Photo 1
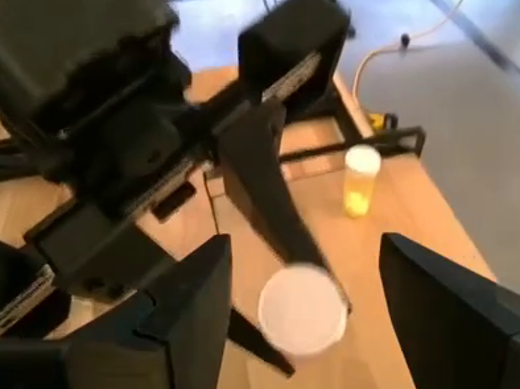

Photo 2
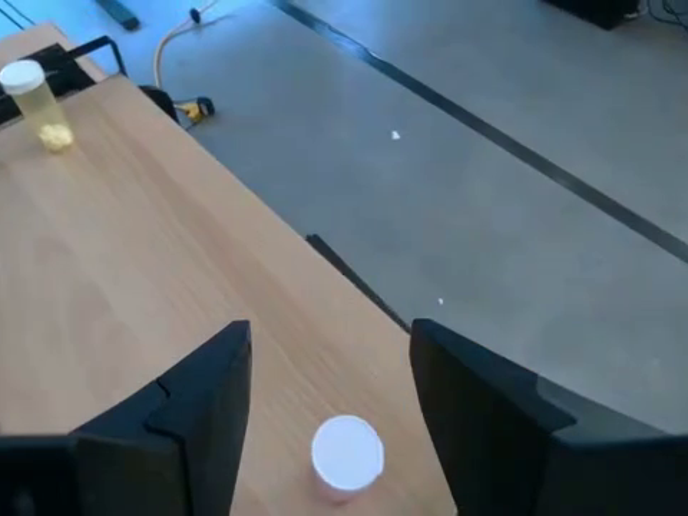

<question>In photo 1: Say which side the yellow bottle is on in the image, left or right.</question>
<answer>right</answer>
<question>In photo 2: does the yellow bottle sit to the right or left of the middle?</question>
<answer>left</answer>
